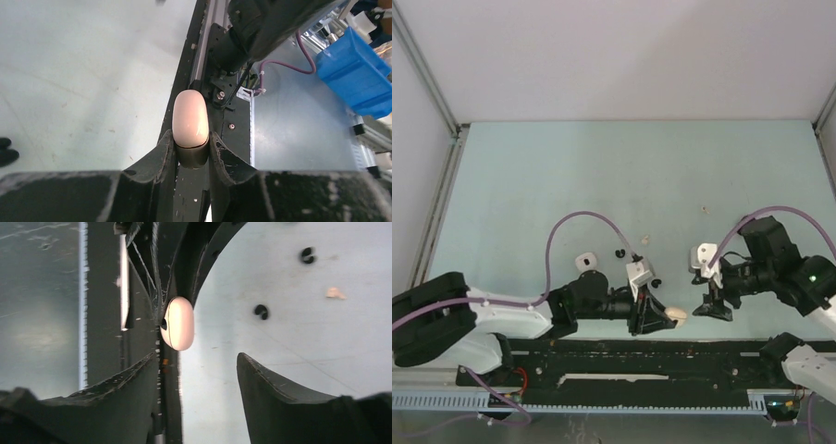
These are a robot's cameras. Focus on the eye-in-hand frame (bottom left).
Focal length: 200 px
- You're trying to reach the beige earbud at (x=335, y=293). Move left or right? Answer in a sentence.
- Relative to my fingers, the beige earbud at (x=335, y=293) is on my right.
- From the wrist camera view, how far is the black earbuds at (x=261, y=312) from the fingertips, in inches? Answer in a sentence.
- The distance from the fingertips to the black earbuds at (x=261, y=312) is 8.1 inches.
- gripper pushed 3 inches where it points... still short of the beige earbud at (x=335, y=293)?
- yes
